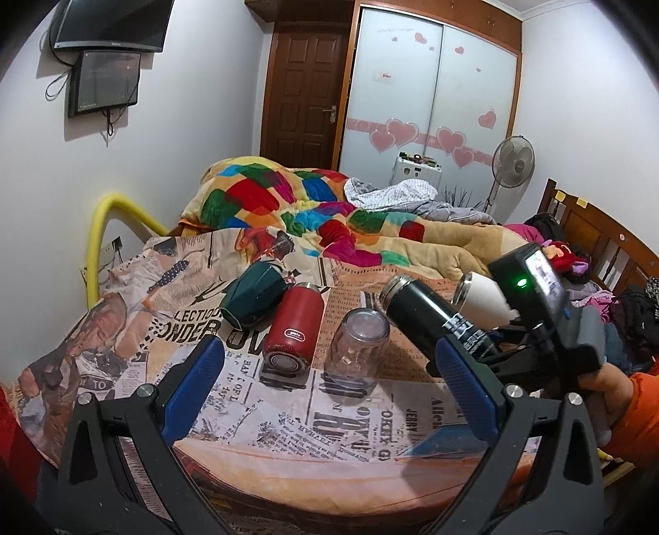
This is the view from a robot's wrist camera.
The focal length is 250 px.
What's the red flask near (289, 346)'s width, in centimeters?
5.5 cm
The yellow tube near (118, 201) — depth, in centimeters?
88.0 cm
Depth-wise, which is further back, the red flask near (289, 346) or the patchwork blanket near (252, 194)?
the patchwork blanket
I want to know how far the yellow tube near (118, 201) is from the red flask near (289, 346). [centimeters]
123.3 cm
